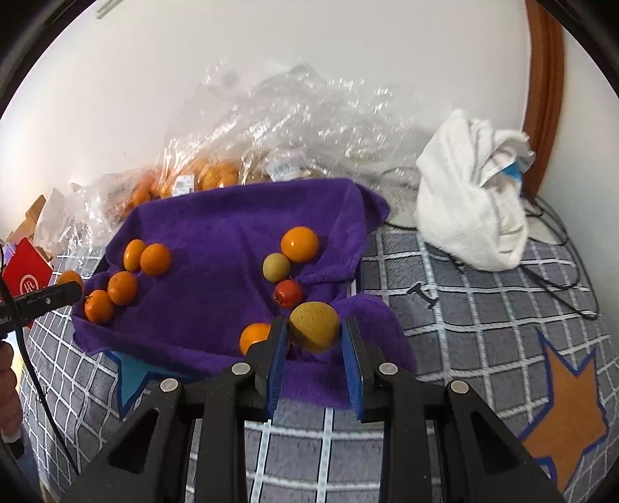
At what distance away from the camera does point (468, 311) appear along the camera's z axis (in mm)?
173

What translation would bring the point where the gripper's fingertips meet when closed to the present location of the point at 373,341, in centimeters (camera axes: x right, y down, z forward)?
(3.4, 1.0, 0.4)

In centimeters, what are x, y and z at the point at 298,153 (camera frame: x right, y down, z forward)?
(-2.1, -14.7, 29.4)

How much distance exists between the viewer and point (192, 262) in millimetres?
241

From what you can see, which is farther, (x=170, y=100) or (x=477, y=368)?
(x=170, y=100)

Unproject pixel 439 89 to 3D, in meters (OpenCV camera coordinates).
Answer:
(0.210, -0.292, 0.279)

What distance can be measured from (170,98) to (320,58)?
0.925ft

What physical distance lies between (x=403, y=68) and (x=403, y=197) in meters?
0.23

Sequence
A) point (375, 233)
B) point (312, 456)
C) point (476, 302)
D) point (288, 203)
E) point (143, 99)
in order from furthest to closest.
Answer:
1. point (143, 99)
2. point (288, 203)
3. point (375, 233)
4. point (476, 302)
5. point (312, 456)

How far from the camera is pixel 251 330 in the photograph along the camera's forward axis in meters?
0.16

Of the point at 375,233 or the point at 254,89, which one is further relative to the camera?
the point at 254,89

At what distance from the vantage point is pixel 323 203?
0.26 m

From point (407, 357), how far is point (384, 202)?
0.17 metres

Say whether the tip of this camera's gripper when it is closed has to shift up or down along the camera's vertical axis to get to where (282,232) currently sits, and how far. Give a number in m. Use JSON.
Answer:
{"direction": "up", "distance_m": 0.070}

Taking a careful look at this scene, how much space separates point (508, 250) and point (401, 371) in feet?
0.64

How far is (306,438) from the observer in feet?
0.42

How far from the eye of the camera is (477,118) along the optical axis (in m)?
0.30

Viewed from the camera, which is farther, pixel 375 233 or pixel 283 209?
pixel 283 209

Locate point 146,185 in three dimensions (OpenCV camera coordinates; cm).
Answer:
(-33.1, -15.4, 36.3)

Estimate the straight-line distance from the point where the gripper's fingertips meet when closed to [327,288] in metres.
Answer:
0.07

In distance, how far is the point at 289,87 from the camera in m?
0.29

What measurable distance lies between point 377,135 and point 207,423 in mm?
357

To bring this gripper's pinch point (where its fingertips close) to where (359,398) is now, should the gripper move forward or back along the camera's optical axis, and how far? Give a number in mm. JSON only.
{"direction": "back", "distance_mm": 61}

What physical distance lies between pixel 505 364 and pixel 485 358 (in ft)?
0.07

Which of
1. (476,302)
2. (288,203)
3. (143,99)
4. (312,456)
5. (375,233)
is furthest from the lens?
(143,99)

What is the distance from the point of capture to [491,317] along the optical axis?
0.540 feet

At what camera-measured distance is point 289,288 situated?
0.609ft
